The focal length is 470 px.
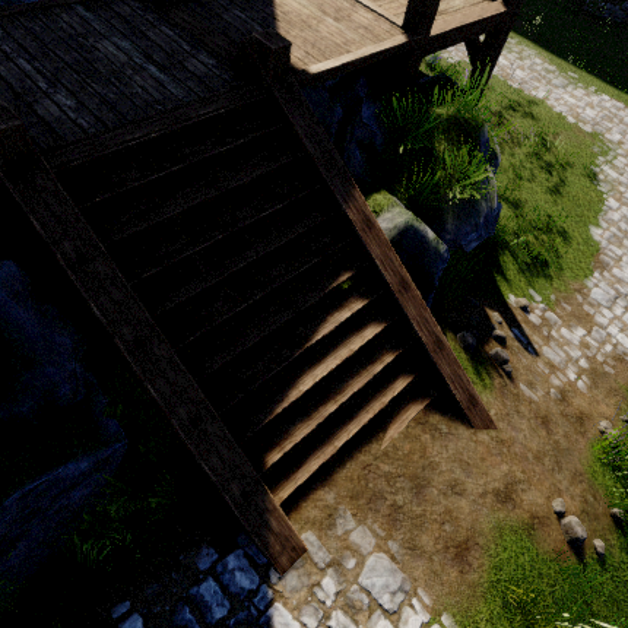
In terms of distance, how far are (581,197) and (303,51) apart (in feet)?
30.9

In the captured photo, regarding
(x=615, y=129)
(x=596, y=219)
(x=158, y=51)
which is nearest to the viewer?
(x=158, y=51)

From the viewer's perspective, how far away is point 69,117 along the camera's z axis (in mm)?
4957

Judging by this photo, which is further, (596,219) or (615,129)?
(615,129)

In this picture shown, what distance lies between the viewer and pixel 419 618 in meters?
4.58

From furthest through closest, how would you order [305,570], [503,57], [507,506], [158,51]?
[503,57] > [158,51] > [507,506] > [305,570]

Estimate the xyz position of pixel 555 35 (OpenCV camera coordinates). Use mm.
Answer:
(9691, -11097, 18494)

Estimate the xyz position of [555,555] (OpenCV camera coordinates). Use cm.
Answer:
(294, 293, 551)

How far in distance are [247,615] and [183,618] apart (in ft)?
1.90

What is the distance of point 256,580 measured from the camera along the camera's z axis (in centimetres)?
452

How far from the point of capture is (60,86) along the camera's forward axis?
5.22 m

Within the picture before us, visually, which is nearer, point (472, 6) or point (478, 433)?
point (478, 433)

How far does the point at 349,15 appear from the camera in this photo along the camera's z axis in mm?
7310

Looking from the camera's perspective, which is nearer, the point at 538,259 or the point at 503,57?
the point at 538,259

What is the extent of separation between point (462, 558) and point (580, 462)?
303 cm

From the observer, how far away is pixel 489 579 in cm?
500

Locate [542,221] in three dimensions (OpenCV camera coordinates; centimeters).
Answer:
(541, -218, 1086)

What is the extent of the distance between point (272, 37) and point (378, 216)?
2.55 metres

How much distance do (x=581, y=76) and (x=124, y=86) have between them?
57.5 feet

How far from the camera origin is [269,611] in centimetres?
439

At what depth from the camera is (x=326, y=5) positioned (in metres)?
7.39

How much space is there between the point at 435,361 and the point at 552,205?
27.2ft

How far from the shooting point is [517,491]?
226 inches
